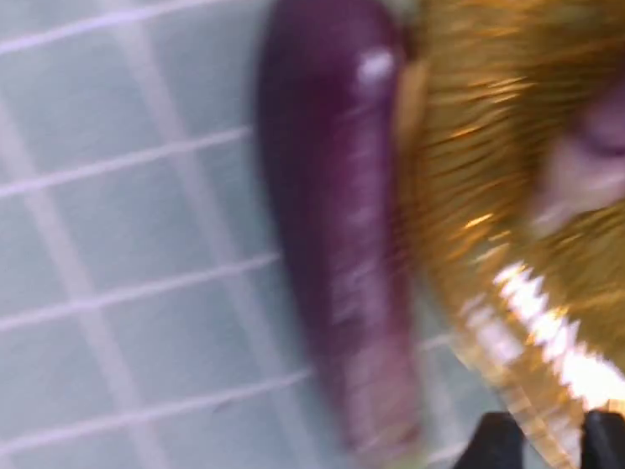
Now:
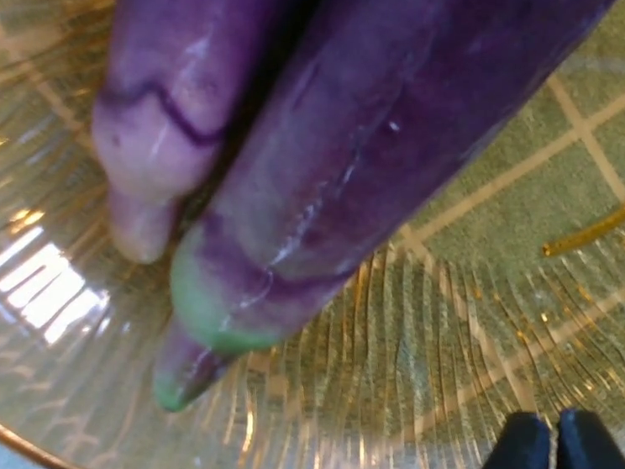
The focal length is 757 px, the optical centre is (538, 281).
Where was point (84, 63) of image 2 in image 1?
[534, 90]
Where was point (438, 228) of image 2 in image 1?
out of view
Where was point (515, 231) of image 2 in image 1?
out of view
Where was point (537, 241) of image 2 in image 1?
out of view
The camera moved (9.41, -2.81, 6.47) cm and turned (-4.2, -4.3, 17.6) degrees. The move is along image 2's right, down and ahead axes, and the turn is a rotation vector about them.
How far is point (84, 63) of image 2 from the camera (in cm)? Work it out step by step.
Same point in image 1: (534, 90)
Lens distortion: small
With the camera's turn undone = (534, 90) rotated by (4.2, 4.3, -17.6) degrees = (523, 32)
Shift in x = 523 - 84 = 439 px
Pixels from centre = 523 - 538 = -15 px
Depth = (focal length × move right - pixels from centre × move ahead) / shift = (757 × 9.41 - (-15) × 6.47) / 439 = (7123.37 - (-97.05)) / 439 = 7220.42 / 439 = 16.4 cm
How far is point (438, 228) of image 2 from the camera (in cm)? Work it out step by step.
Same point in image 1: out of view, so can't triangulate
Depth ≈ 18.2 cm
